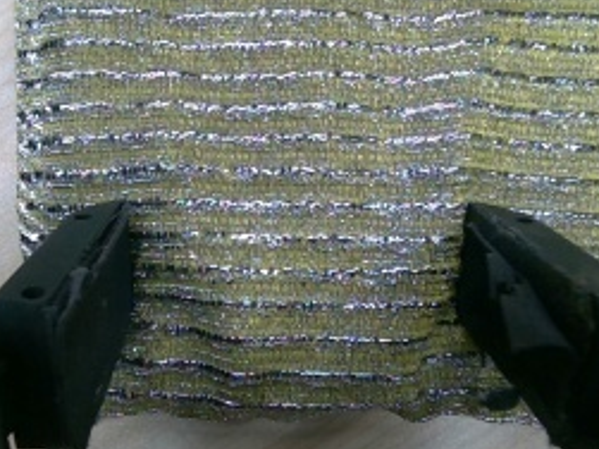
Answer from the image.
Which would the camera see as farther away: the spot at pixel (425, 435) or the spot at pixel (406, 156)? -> The more distant is the spot at pixel (425, 435).
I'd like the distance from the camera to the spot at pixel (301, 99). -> Its depth is about 10 cm.
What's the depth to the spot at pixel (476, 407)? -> The camera is 11 cm from the spot at pixel (476, 407).
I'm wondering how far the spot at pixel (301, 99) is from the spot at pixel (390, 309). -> Best guess: 4 cm.
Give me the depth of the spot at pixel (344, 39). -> That's 10 cm.
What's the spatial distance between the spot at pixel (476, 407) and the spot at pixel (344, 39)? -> approx 8 cm
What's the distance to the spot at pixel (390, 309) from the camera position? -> The spot at pixel (390, 309) sits about 10 cm away.
